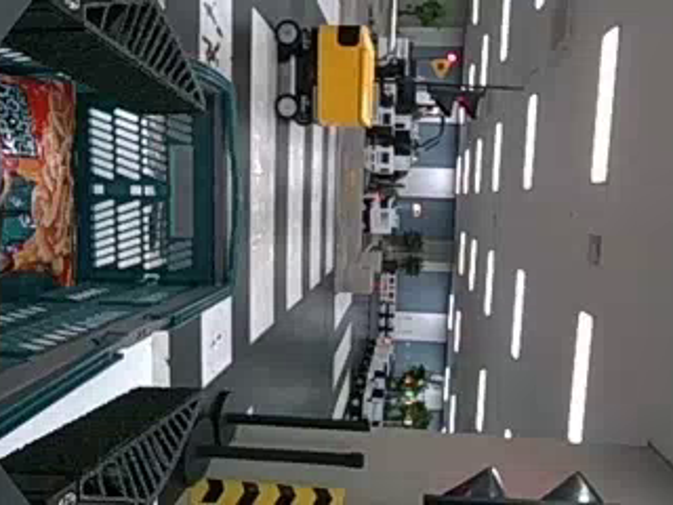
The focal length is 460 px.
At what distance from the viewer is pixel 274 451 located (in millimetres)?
2351

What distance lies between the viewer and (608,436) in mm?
3302

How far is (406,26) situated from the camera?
474.13 inches

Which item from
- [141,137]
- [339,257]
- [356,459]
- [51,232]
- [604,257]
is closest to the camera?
[51,232]

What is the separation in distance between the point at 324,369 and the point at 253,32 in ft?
14.485

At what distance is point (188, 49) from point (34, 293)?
2074mm

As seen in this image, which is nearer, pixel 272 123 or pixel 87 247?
pixel 87 247

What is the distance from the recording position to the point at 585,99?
13.443ft

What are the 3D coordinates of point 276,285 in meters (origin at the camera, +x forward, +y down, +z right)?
(3.787, 0.267, -0.476)

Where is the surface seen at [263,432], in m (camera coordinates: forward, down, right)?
(3.067, 1.192, -0.470)

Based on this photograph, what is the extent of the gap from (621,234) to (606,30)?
1.849 m

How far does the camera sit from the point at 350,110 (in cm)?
354.4

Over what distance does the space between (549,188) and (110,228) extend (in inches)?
211.79

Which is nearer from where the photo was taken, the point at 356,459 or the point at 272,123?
the point at 356,459

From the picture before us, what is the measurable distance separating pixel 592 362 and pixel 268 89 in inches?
134.69

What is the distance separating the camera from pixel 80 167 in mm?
463

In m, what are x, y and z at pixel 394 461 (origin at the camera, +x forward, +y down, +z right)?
(2.667, 1.237, 0.347)

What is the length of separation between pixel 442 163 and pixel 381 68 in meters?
4.394

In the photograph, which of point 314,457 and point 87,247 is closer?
point 87,247

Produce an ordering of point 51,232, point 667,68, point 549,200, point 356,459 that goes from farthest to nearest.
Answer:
point 549,200 > point 667,68 > point 356,459 > point 51,232

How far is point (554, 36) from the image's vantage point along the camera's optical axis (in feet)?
16.575

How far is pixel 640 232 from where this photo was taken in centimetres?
300.4

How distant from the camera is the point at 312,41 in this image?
345.3 centimetres
